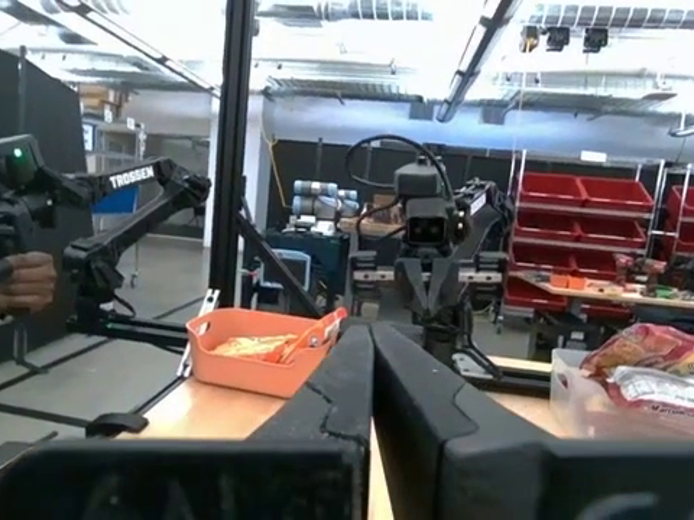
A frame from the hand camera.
From where this photo was taken, how far away is the spot at pixel column 580, row 126, in metres?
Answer: 4.70 metres
please estimate depth for the spot at pixel column 65, row 52
Report lengths in metres.
Answer: 4.58 metres
Work out how far the spot at pixel column 509, row 397 is from the camera's viewpoint. Report lengths in metres.
Answer: 0.70 metres
How far apart, point to point, are the spot at pixel column 580, row 126 and the spot at pixel column 580, row 332, in metres?
Answer: 2.78 metres
is the spot at pixel column 622, row 213 further away than 1 metre from cam
Return a boolean.
Answer: true
What's the distance to the spot at pixel column 600, row 405 from the camera position, in metres?
Answer: 0.59 metres
Order the spot at pixel column 330, row 103 and the spot at pixel column 580, row 332 by distance to the camera: which is closest?
Answer: the spot at pixel column 580, row 332
